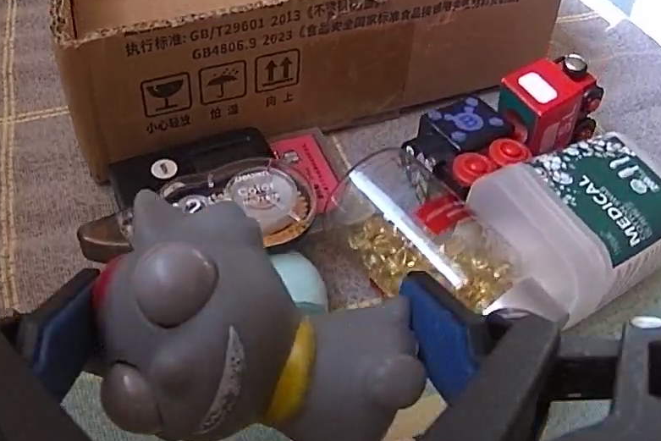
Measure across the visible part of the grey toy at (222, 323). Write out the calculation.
Actual span ≈ 6.4 cm
Opposite edges: (96, 306), (416, 351)
Span in pixels = sqrt((416 - 96)^2 + (351 - 306)^2) = 323 px
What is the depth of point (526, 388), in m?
0.07
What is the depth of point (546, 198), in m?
0.22
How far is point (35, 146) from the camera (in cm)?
30.0
